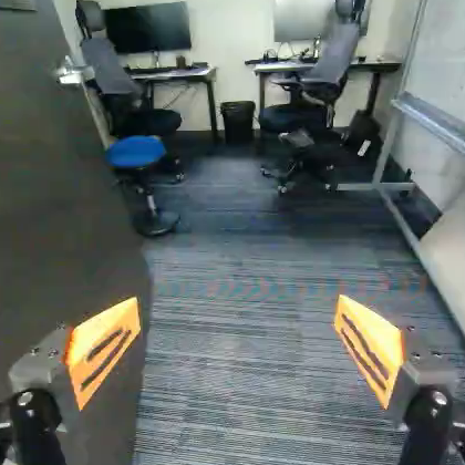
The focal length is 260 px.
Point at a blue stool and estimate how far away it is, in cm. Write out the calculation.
Pixel: (132, 155)
Edges: (128, 137), (168, 231)
Apparent span = sqrt((168 - 128)^2 + (231 - 137)^2) = 102 px
Real span: about 59.2 cm
Depth = focal length * real span / apparent span = 260 * 59.2 / 102 = 150.9 cm
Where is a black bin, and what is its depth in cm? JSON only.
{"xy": [238, 113], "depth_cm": 277.2}
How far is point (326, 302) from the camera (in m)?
1.260
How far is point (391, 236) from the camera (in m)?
1.602
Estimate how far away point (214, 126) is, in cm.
296.7
